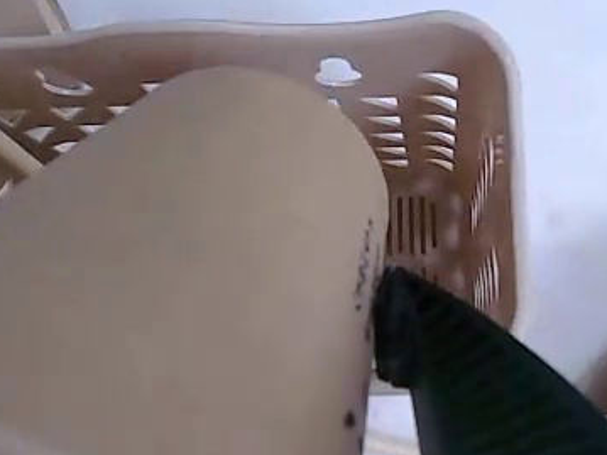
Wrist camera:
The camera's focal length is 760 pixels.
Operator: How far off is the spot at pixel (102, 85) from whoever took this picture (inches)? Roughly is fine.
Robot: Its depth is about 7 in.
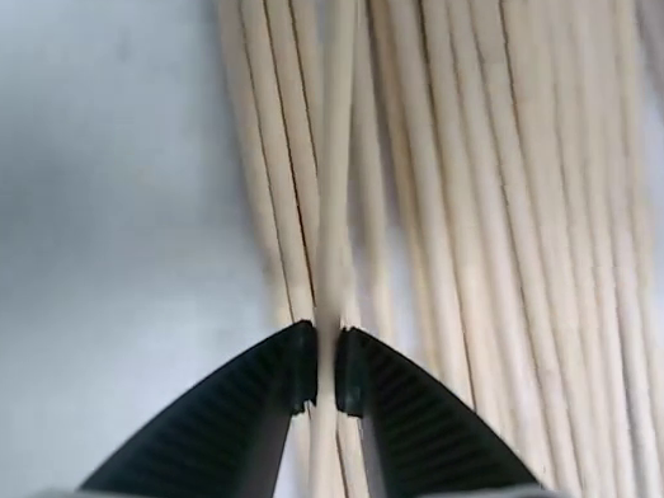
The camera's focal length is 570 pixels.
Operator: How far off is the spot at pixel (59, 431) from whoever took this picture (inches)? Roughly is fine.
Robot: Its depth is about 6 in.
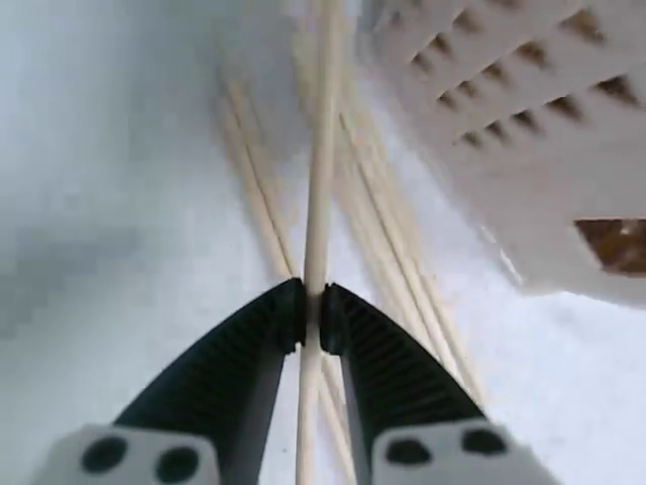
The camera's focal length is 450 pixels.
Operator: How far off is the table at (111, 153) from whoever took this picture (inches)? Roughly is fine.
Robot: Its depth is about 7 in.
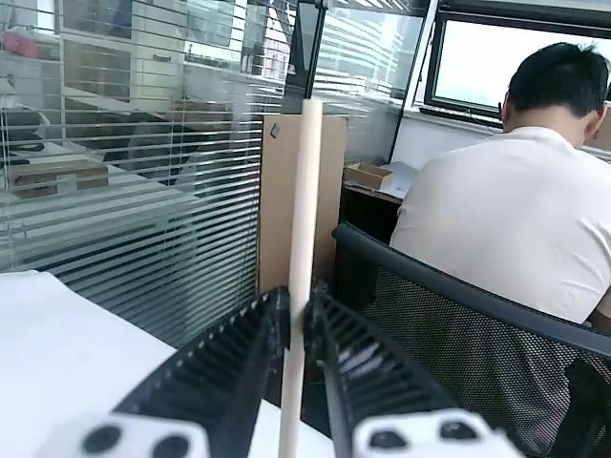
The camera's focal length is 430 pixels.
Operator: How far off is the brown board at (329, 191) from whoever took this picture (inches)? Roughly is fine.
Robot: Its depth is about 55 in.
